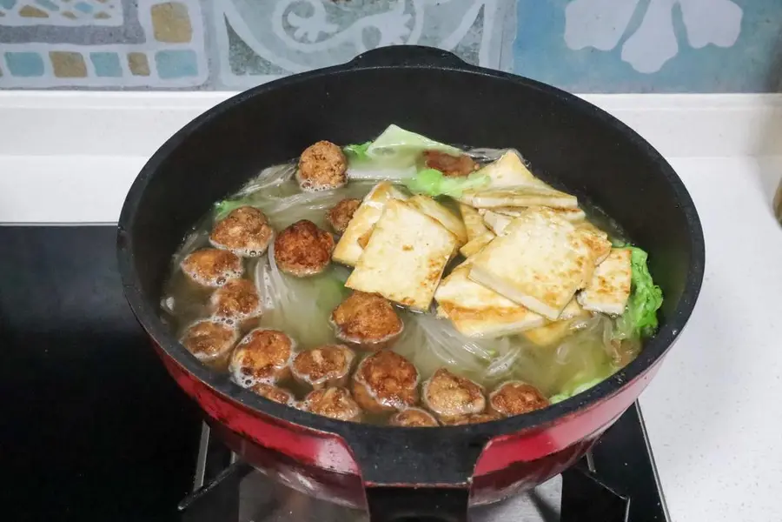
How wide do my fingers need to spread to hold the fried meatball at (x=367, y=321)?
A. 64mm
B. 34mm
B. 34mm
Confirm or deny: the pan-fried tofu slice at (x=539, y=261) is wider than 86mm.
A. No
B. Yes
A. No
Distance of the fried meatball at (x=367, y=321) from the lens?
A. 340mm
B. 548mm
B. 548mm
